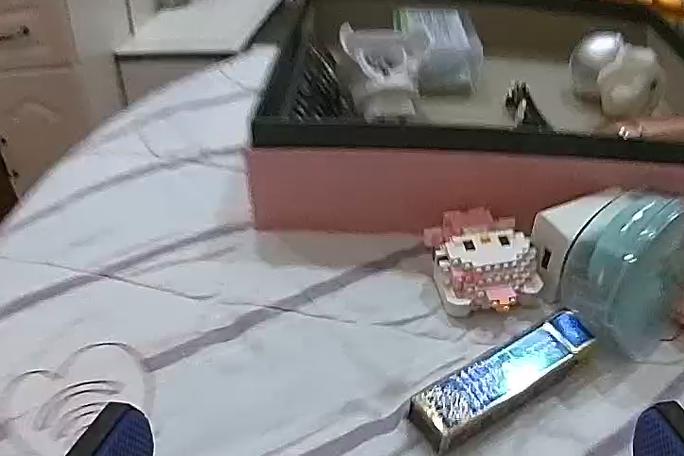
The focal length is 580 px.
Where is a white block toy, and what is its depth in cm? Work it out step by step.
Position in the image: (487, 269)
Edges: (432, 268), (537, 254)
Size in pixels = √((537 − 432)² + (268 − 254)²) = 106 px
Physical size ≈ 4.6 cm
Depth = focal length × physical size ÷ size in pixels = 580 × 4.6 ÷ 106 = 25.2 cm
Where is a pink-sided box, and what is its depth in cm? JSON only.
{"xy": [497, 189], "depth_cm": 26.4}
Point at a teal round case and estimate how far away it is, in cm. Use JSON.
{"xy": [634, 269], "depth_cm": 20.6}
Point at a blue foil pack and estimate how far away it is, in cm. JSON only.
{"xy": [502, 378], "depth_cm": 20.4}
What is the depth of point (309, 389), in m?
0.209
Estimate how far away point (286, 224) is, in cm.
27.7
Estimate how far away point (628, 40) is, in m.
0.435
